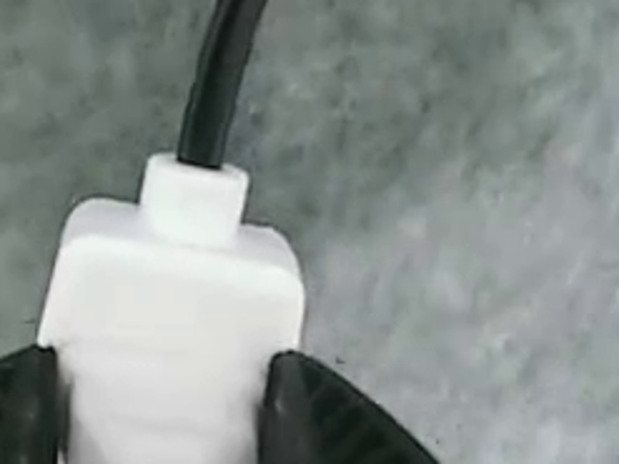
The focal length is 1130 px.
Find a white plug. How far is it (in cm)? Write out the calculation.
Position in the image: (176, 302)
Endpoints: (58, 354), (260, 405)
Span in the image = √((260 - 58)² + (405 - 354)²) = 208 px
Actual span ≈ 2.1 cm
Distance = focal length · actual span / span in the image = 1130 · 2.1 / 208 = 11.4 cm
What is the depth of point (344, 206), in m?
0.132
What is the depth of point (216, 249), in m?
0.118
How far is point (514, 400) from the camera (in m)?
0.141
